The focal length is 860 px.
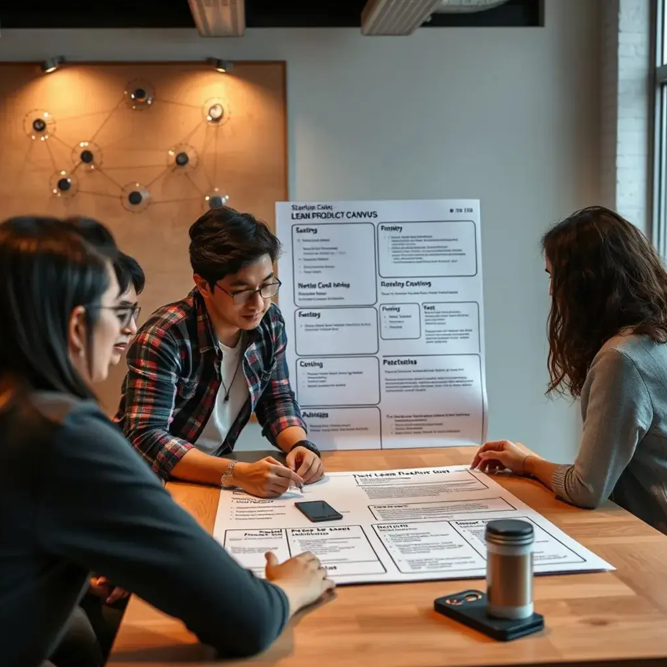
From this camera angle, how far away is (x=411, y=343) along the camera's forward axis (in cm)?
266

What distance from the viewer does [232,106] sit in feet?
13.9

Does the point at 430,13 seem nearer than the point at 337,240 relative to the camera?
No

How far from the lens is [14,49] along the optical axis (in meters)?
4.20

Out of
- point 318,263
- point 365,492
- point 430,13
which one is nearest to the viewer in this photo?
point 365,492

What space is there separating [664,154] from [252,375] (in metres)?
2.78

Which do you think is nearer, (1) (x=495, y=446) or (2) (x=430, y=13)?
(1) (x=495, y=446)

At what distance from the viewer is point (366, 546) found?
1.61m

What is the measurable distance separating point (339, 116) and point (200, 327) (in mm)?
2341

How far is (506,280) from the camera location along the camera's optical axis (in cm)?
449

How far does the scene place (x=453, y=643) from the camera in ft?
3.97

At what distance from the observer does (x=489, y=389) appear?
178 inches

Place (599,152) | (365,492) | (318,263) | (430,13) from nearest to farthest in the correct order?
(365,492) < (318,263) < (430,13) < (599,152)

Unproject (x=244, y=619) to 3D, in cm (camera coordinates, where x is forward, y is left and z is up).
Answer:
(117, 12, -39)

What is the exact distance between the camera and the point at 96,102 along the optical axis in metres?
4.22

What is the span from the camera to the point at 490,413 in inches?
177

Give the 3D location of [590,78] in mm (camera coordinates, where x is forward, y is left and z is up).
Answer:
(4438, -1334, 1324)

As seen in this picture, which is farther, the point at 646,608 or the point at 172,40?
the point at 172,40

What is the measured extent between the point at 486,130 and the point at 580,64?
593 mm

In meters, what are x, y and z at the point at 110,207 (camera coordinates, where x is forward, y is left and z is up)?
(4.26, 1.11, 0.63)

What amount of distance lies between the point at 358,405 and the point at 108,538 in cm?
153

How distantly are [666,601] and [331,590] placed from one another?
0.53 m

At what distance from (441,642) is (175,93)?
3.55 metres
